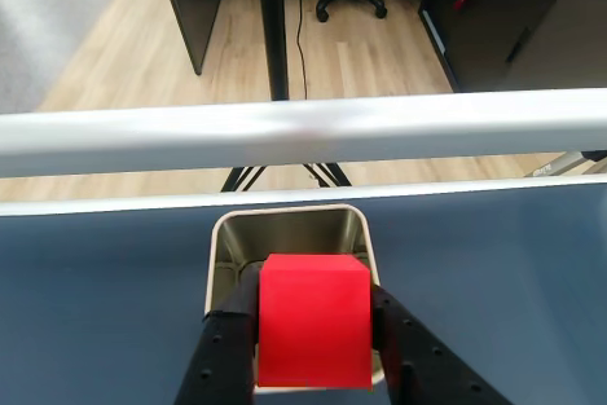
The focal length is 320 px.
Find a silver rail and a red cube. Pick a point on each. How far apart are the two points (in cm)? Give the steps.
Silver rail: at (281, 128), depth: about 20.8 cm
Red cube: at (312, 320), depth: about 11.1 cm
Difference in the image plane: about 8.0 cm
Depth difference = 20.8 - 11.1 = 9.7 cm
Distance = sqrt(difference in the image plane^2 + depth difference^2) = sqrt(8.0^2 + 9.7^2) = 12.6 cm
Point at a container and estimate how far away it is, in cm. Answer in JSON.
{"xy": [294, 227], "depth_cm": 18.6}
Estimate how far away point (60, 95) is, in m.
1.655
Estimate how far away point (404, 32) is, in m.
1.760
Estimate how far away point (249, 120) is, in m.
0.211
